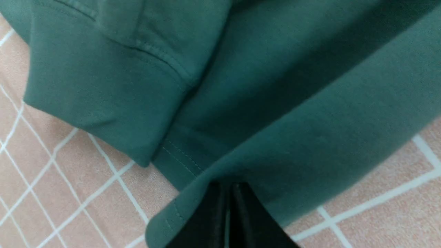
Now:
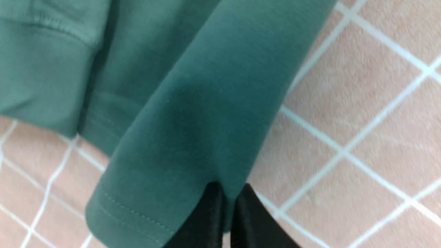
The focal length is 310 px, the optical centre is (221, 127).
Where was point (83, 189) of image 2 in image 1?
[115, 217]
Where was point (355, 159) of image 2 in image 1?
out of view
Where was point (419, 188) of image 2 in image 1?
out of view
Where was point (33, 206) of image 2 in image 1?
[67, 211]
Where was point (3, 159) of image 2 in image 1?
[53, 162]
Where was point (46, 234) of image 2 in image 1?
[71, 238]
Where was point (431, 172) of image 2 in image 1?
out of view
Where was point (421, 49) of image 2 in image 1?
out of view
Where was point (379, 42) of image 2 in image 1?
out of view
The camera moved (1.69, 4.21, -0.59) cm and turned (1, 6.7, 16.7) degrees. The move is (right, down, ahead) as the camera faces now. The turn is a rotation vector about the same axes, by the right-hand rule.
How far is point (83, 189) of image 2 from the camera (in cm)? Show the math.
Same point in image 1: (115, 217)
Lens distortion: small
With the camera's turn undone = (115, 217) rotated by (-1, -6.7, -16.7) degrees = (106, 260)
Disparity in y = 260 - 189 = 71 px
Pixels from centre = 260 - 127 = 133 px
Depth = (focal length * move down - pixels from centre * move ahead) / disparity = (310 * 4.21 - 133 * (-0.59)) / 71 = (1305.1 - (-78.47)) / 71 = 1383.57 / 71 = 19.5 cm
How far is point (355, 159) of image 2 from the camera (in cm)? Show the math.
Same point in image 1: out of view, so can't triangulate
Estimated depth ~ 14.4 cm
